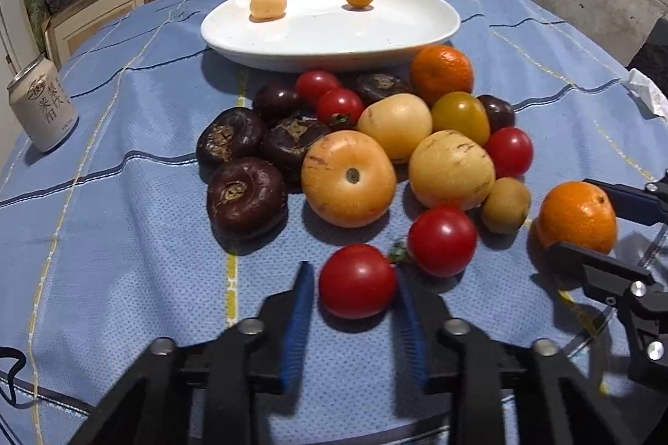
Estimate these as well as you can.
Prompt: the red tomato located at 358,277, width
Report lengths in m. Digits only.
Response: 0.028

Prompt: what depth is the pale fruit located at 450,171 at
Report lengths in m. Digits only.
Response: 0.122

Prompt: What's the distance from my viewpoint to the white plate located at 317,35, in m? Digits only.
Response: 0.260

Prompt: Distance of the pale fruit located at 450,171 relative to the white plate located at 317,35, in m? Digits only.
Response: 0.214

